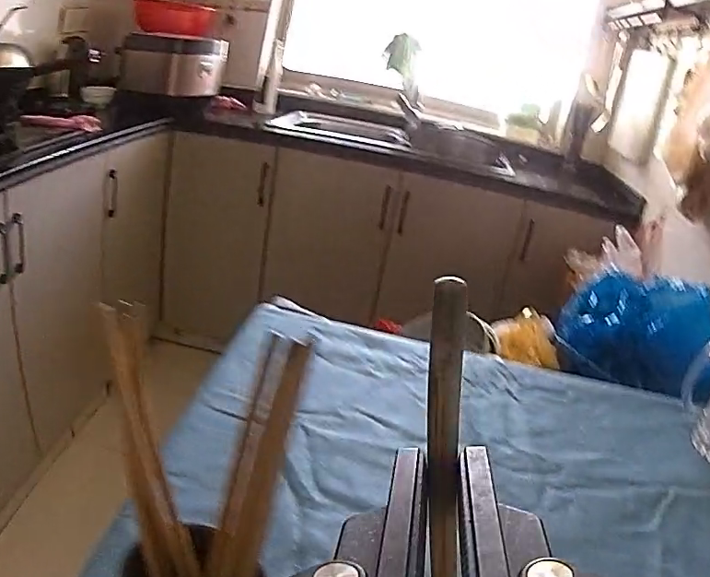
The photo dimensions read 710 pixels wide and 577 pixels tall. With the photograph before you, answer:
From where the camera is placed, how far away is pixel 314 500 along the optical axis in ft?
1.514

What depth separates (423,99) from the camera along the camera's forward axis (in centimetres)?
211.6

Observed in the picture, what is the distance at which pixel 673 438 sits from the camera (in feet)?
2.061

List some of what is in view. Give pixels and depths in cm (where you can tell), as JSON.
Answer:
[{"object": "dark wooden chopstick", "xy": [448, 384]}, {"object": "blue-clothed table", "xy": [587, 440], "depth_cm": 60.2}]

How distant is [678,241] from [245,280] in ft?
4.220

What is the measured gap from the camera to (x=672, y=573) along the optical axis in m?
0.417

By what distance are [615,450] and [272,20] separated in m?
1.968

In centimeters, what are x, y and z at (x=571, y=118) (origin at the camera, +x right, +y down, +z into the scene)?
(77.2, -63.3, 189.7)

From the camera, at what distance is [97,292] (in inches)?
56.56

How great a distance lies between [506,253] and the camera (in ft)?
5.325

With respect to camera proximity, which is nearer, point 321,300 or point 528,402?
point 528,402

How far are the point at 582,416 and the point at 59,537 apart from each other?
115.5 centimetres

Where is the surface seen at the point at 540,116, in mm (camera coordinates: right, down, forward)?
(689, -667, 2015)

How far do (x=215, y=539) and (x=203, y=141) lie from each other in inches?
60.31

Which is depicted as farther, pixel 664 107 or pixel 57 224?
pixel 664 107

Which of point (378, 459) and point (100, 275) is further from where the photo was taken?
point (100, 275)

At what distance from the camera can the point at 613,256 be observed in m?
1.325

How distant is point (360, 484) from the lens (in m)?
0.489
